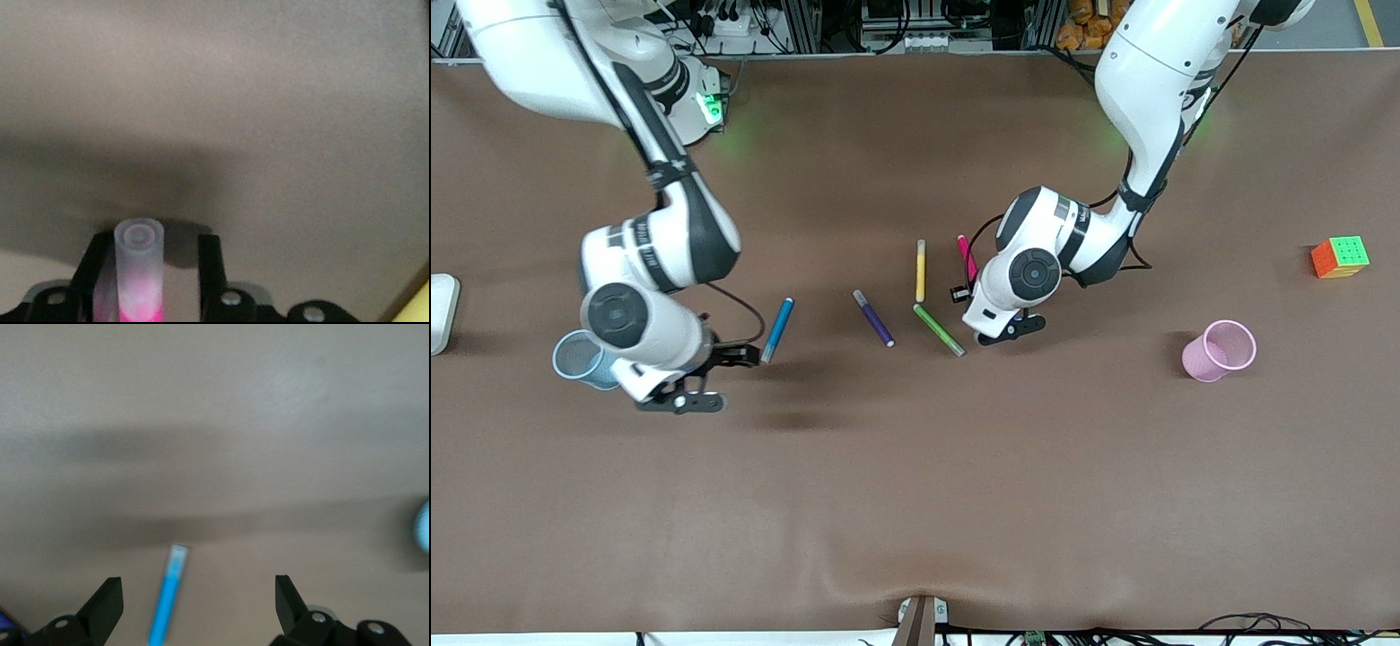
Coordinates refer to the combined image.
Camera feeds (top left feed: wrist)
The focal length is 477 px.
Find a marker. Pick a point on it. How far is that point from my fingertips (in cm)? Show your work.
Where the fingertips would meet: at (155, 282), depth ≈ 16.4 cm
Marker: at (141, 318), depth ≈ 15.6 cm
Forward = object depth − fingertip depth = 15.6 − 16.4 = -0.8 cm
Right of the fingertips ≈ -0.4 cm
Down from the fingertips ≈ 0.9 cm
Straight-line distance = √(forward² + right² + down²) = √((-0.8)² + (-0.4)² + 0.9²) = 1.3 cm
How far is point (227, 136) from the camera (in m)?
0.14
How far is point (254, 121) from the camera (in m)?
0.13
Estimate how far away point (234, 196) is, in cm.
14.8
